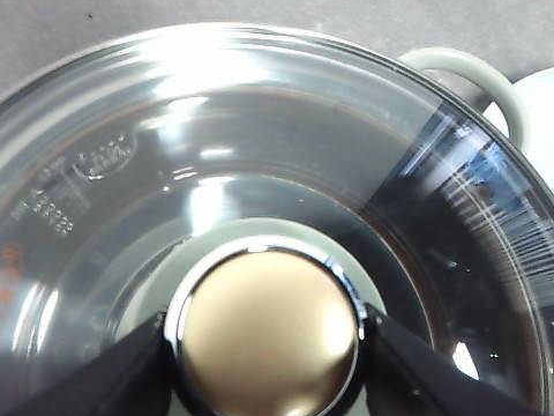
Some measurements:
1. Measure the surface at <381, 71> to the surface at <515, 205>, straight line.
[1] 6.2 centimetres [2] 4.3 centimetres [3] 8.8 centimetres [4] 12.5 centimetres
1
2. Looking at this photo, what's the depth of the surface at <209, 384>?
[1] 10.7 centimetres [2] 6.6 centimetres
1
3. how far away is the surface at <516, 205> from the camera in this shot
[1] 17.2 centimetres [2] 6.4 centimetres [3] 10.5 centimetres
1
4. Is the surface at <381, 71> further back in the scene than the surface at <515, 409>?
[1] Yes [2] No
1
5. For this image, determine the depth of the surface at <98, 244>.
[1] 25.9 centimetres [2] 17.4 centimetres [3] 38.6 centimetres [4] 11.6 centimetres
2
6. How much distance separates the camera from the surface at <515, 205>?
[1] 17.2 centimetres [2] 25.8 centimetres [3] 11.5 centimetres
1
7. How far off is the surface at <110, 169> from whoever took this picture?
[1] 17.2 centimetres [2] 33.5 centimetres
1
